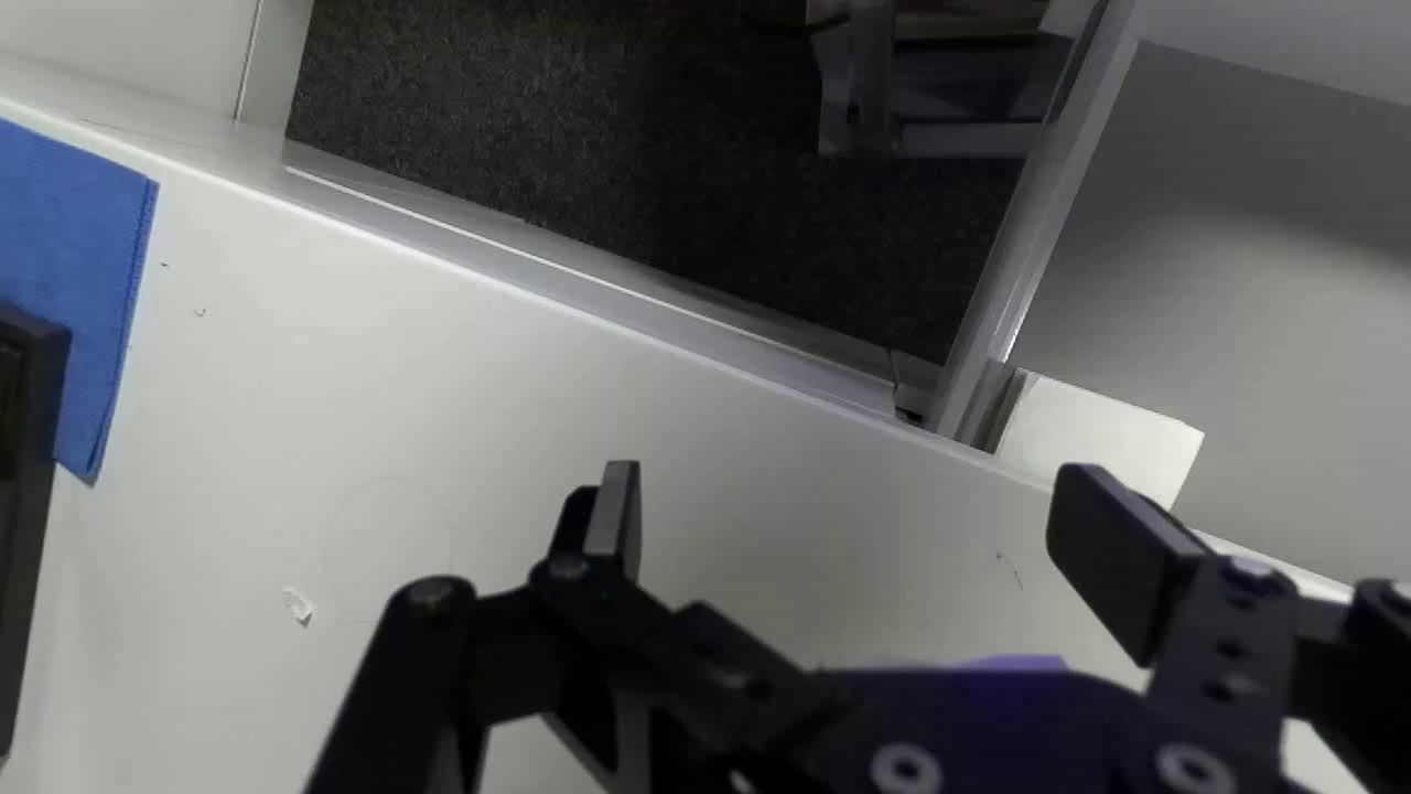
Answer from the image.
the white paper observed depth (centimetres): 47.9
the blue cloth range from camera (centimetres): 46.6
